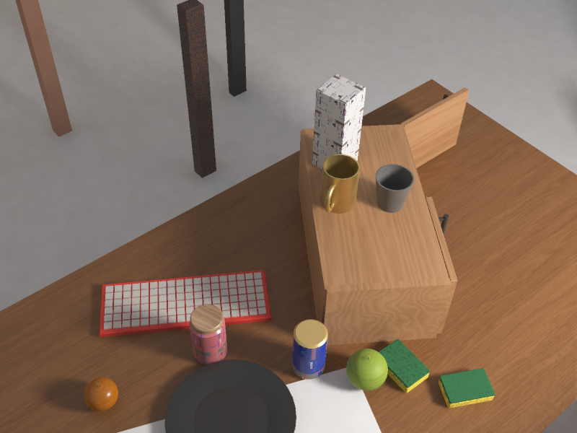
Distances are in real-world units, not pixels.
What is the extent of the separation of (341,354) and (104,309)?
0.510 m

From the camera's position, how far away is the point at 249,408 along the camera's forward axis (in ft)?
4.660

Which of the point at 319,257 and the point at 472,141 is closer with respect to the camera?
the point at 319,257

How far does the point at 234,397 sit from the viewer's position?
143.5cm

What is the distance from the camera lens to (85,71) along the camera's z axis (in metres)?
3.258

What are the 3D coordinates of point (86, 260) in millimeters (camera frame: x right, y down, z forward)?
(-695, 153, 2532)

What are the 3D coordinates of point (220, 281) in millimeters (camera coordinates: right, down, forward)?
(-150, 142, 1614)

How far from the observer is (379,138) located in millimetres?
1692

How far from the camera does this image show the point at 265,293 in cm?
159.7

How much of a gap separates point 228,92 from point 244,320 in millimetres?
1790

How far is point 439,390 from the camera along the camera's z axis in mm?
1460

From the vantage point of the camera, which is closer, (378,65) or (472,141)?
(472,141)

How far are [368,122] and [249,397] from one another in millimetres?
891

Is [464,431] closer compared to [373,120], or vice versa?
[464,431]

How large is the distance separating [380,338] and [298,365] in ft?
0.637

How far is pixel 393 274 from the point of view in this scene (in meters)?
1.422

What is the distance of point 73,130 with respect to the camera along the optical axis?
117.77 inches
